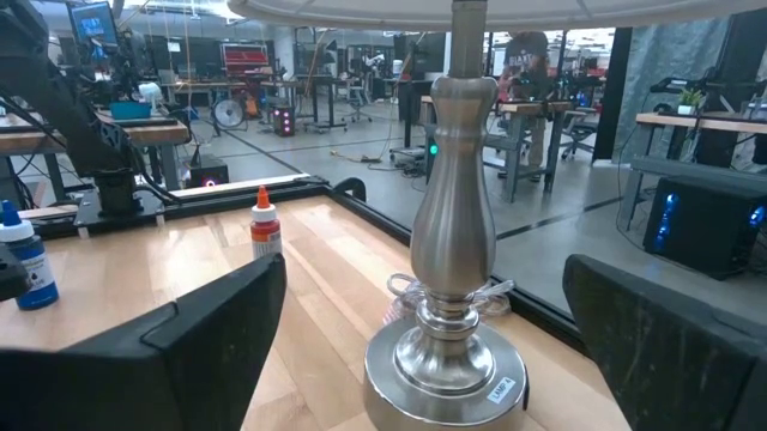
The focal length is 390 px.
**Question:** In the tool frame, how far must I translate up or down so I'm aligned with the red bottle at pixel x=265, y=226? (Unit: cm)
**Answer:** 12.0 down

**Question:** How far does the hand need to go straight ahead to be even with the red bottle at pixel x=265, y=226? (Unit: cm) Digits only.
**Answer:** 33.4

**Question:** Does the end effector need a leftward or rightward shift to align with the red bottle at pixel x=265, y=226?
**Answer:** left

